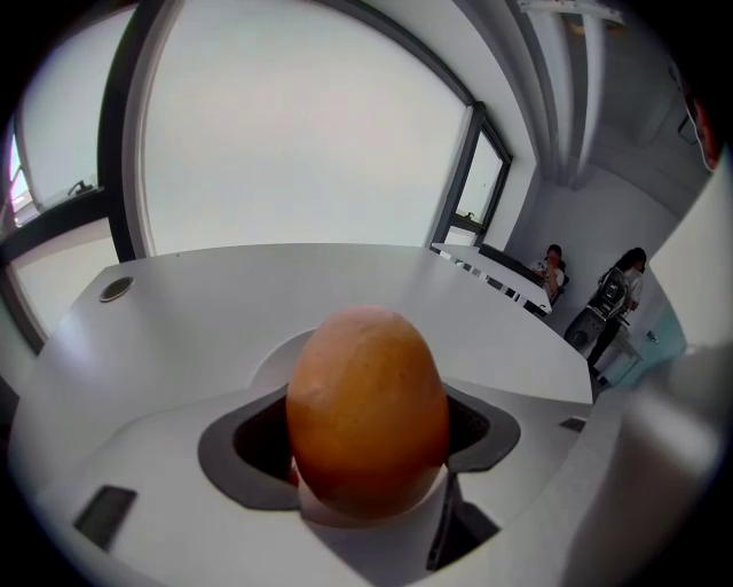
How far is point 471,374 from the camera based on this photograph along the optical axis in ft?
0.608

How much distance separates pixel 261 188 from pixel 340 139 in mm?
374

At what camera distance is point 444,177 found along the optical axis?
975 millimetres

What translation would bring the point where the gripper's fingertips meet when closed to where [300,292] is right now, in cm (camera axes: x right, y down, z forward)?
(-10.5, -5.5, 13.7)

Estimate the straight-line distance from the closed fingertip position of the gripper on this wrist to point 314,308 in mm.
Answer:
144

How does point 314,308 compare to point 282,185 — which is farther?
point 282,185

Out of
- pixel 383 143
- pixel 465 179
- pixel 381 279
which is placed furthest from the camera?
pixel 465 179

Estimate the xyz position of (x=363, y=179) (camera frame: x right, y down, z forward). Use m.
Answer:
(-0.011, -0.537, 0.724)

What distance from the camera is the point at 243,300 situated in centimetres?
20.4

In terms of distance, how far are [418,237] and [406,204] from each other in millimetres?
301

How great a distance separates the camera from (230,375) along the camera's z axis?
12.6 centimetres

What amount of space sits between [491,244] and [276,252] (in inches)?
77.48

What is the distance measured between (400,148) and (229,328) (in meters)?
1.007

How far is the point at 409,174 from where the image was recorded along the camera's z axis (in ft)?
2.739

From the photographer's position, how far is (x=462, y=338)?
0.782ft

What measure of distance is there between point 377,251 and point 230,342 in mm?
394

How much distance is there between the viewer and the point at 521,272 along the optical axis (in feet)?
2.732

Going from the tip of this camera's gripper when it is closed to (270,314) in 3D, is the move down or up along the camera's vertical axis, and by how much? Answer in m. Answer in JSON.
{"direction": "up", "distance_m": 0.028}

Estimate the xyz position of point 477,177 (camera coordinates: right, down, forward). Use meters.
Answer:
(0.895, -0.944, 1.097)

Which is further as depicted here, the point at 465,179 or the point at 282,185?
the point at 465,179

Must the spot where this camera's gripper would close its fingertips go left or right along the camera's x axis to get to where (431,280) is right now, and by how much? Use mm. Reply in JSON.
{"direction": "right", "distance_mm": 142}

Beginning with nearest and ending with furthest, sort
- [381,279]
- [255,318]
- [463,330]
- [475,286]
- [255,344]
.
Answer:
[255,344], [255,318], [463,330], [381,279], [475,286]

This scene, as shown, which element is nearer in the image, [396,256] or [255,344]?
[255,344]

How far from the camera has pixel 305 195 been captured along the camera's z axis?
63.1 centimetres

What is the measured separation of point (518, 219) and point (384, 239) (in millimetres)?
1465

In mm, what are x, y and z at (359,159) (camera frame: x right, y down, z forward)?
(-30, -598, 658)

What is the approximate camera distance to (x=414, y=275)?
0.382m
